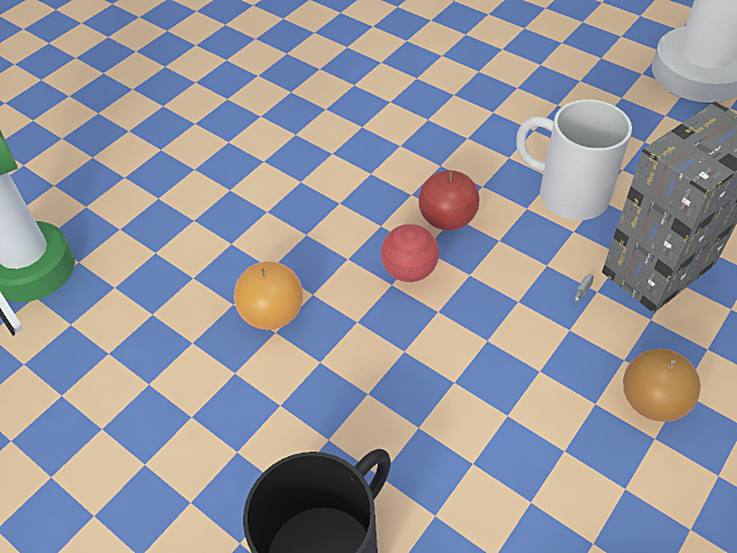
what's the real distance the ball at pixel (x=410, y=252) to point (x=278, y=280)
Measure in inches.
About 5.0 inches.
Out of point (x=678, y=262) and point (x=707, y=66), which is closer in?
Point (x=678, y=262) is closer.
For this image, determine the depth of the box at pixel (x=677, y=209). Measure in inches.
Around 25.1 inches.
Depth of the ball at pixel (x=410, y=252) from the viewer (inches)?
Looks like 28.4 inches.
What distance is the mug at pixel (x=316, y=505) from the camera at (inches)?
I'd estimate 24.3 inches.
